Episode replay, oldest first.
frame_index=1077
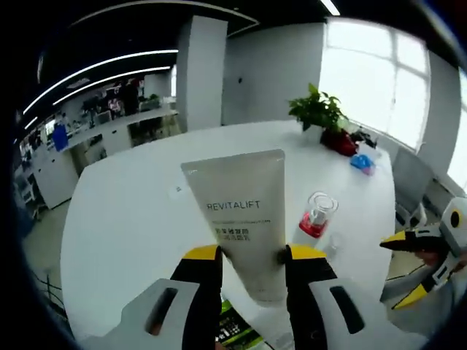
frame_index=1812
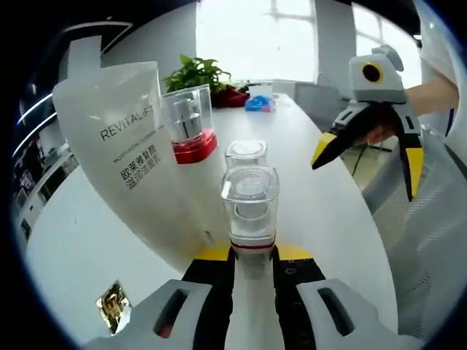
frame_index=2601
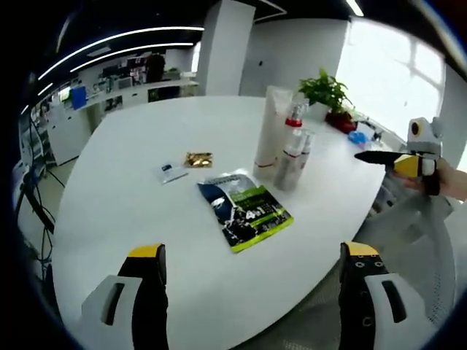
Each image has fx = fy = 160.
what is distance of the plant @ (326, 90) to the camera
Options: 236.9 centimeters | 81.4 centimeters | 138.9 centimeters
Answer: 81.4 centimeters
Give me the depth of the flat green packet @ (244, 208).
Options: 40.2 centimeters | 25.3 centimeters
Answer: 25.3 centimeters
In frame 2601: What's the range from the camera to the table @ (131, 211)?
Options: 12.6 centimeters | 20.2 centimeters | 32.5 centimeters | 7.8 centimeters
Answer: 20.2 centimeters
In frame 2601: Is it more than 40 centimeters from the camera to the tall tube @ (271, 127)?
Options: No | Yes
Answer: No
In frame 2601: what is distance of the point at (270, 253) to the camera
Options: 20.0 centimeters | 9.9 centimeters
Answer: 20.0 centimeters
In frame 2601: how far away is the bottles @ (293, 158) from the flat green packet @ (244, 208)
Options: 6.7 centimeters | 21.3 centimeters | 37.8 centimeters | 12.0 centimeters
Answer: 12.0 centimeters
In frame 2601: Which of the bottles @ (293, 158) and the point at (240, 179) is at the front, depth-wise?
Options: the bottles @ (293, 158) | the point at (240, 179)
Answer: the bottles @ (293, 158)
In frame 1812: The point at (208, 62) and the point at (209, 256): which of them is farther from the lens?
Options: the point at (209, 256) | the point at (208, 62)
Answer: the point at (208, 62)
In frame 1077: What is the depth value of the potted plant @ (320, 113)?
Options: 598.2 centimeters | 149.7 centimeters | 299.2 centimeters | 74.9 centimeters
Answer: 74.9 centimeters
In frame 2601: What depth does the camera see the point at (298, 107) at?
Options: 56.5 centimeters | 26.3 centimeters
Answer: 26.3 centimeters
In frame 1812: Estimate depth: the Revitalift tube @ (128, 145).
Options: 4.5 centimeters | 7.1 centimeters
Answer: 4.5 centimeters
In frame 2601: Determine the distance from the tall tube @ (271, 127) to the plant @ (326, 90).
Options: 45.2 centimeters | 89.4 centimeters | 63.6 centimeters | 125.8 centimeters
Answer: 89.4 centimeters
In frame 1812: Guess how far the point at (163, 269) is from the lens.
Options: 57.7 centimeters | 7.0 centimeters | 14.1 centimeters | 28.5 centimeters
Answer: 14.1 centimeters
